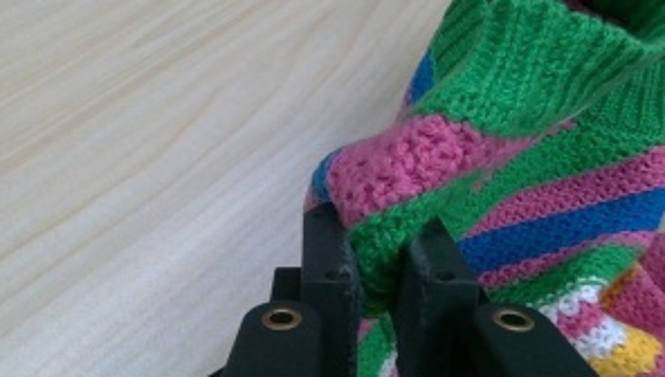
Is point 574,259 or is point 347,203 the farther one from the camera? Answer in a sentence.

Point 574,259 is further away.

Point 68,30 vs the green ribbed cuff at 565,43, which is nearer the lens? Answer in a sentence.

The green ribbed cuff at 565,43 is in front.

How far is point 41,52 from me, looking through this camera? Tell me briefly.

225 millimetres from the camera.

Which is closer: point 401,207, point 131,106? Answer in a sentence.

I'd say point 401,207.

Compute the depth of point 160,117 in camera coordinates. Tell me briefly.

Depth: 213 millimetres.

